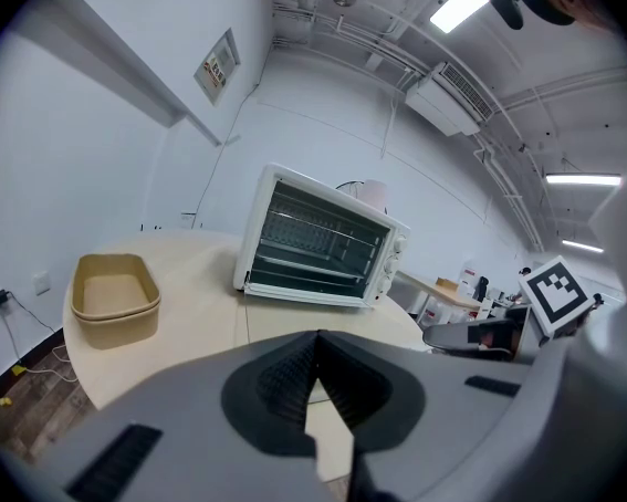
Operator: What's the spatial distance between pixel (206, 231) and pixel (277, 182)?
[A] 2 feet [B] 4 feet
Robot: A
Operator: Is the camera more than 2 feet away from pixel (200, 118)?
[A] No [B] Yes
Robot: B
Operator: I need to know which is nearer the camera, pixel (462, 251) or pixel (277, 182).
[A] pixel (462, 251) [B] pixel (277, 182)
Robot: B
Operator: Work out how far pixel (257, 116) is from the camera's viewpoint.
[A] 3 feet [B] 5 feet
Robot: B
Operator: Pick the nearer of pixel (435, 185) and pixel (344, 139).
[A] pixel (435, 185) [B] pixel (344, 139)
Robot: B
Operator: Distance, pixel (462, 251) to pixel (344, 139)?
[A] 15 feet [B] 9 feet [C] 5 feet [D] 3 feet
Robot: B
